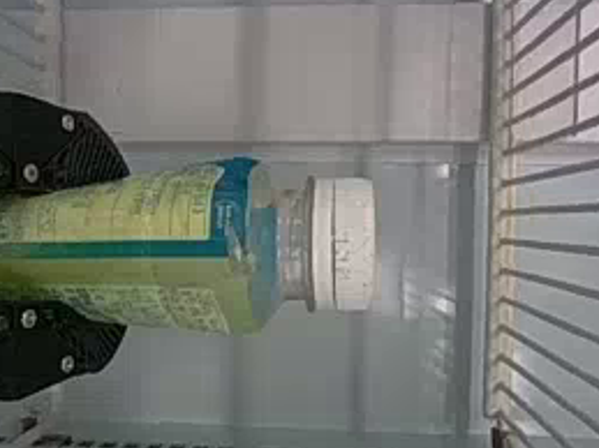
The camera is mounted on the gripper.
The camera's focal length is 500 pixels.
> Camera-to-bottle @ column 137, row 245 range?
5.3 in from the camera.
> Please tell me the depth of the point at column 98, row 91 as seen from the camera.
12.6 in or so.
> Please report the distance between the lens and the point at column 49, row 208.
5.7 in, roughly.
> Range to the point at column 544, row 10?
11.2 in, roughly.
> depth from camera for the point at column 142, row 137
Roughly 12.6 in from the viewpoint.
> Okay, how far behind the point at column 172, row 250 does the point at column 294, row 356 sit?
Depth difference is 8.0 in.
